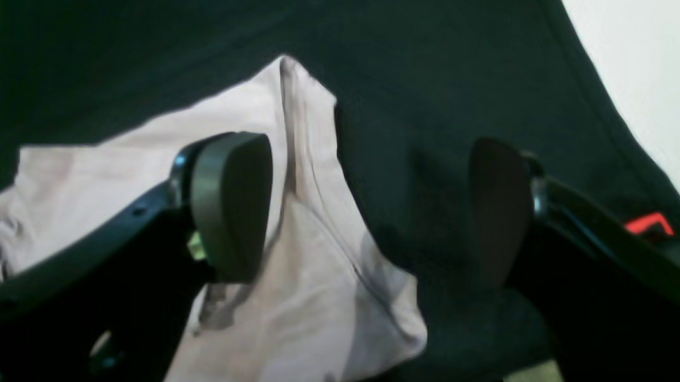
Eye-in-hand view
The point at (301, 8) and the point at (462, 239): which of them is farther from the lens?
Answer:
Probably the point at (301, 8).
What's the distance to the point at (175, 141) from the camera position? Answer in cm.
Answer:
I'd estimate 24.2 centimetres.
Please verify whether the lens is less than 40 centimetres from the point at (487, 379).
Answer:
Yep.
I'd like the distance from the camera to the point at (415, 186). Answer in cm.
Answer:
I'd estimate 21.6 centimetres.
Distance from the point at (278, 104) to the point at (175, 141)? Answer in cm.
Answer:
The distance is about 7.5 centimetres.
